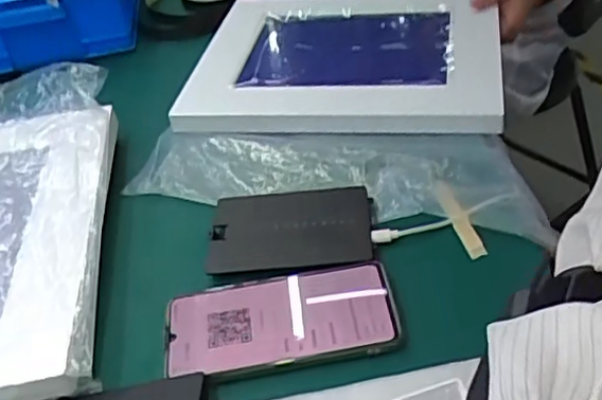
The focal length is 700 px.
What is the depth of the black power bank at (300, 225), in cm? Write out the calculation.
Opposite edges: (210, 238), (371, 224)
Actual span across the view ~ 12.3 cm
Span in the image = sqrt((371 - 210)**2 + (238 - 224)**2) = 162 px
Depth = focal length * actual span / span in the image = 700 * 12.3 / 162 = 53.1 cm
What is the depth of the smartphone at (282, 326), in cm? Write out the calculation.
Opposite edges: (167, 346), (396, 307)
Actual span across the view ~ 15.1 cm
Span in the image = sqrt((396 - 167)**2 + (346 - 307)**2) = 232 px
Depth = focal length * actual span / span in the image = 700 * 15.1 / 232 = 45.6 cm
